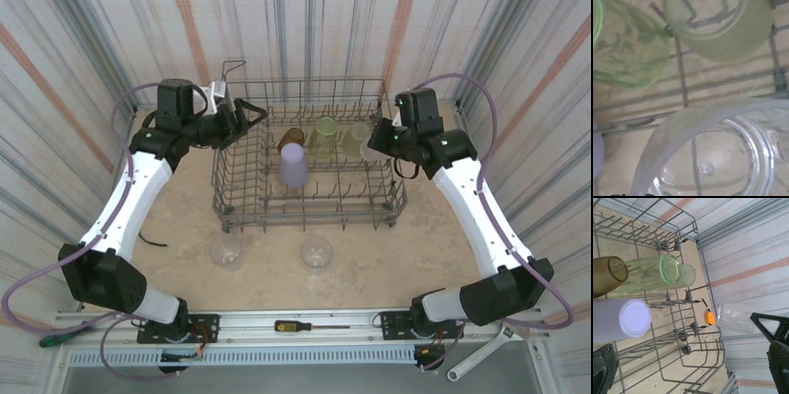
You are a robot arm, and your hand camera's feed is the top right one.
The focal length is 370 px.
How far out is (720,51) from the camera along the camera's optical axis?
289 mm

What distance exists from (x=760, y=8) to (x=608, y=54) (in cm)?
11.7

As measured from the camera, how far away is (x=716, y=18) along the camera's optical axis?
9.64 inches

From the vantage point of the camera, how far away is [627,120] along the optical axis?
1.358 feet

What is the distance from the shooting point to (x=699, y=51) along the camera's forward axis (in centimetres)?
28.4

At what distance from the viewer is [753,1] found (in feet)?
0.844

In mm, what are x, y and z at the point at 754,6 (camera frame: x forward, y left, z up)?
(263, -43, 63)

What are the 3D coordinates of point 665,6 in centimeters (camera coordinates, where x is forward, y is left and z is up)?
(25.4, 1.8, 6.3)

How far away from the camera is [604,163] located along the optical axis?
41.7cm

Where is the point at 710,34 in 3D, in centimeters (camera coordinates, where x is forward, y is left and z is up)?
(24.6, -1.2, 4.2)

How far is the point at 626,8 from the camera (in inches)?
11.43

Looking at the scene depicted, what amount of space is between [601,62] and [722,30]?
0.306 ft

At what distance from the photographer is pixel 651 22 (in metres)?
0.338

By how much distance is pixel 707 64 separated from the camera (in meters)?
0.404
